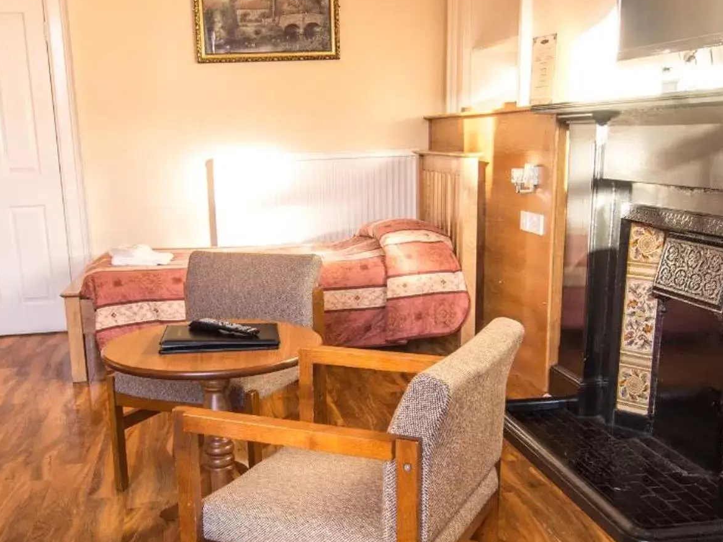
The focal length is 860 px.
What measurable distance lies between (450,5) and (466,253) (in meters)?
1.92

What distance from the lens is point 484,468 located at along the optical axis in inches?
76.1

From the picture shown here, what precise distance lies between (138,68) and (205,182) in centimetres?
83

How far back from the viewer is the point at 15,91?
212 inches

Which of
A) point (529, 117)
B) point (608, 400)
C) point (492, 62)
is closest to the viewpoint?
point (608, 400)

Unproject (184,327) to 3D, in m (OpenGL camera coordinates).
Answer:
(-0.58, -0.19, -2.77)

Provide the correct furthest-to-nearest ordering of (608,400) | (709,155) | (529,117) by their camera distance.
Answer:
(529,117), (608,400), (709,155)

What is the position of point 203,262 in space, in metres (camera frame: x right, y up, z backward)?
(-0.58, 0.03, -3.13)

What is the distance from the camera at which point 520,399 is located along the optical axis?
12.4ft

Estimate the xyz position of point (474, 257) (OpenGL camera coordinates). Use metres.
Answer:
(0.59, 0.06, -4.68)

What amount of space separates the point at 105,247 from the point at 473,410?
14.4 feet

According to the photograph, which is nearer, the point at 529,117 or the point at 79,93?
the point at 529,117

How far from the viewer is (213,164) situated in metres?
5.67

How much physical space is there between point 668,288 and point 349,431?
1.91 metres

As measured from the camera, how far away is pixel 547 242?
397cm

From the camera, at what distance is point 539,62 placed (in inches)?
169

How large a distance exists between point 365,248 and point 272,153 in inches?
49.2

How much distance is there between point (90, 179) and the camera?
5.56 metres

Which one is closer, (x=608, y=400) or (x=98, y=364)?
(x=608, y=400)

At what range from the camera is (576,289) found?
364cm

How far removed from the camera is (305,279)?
3016 mm

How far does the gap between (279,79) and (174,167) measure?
0.90 meters
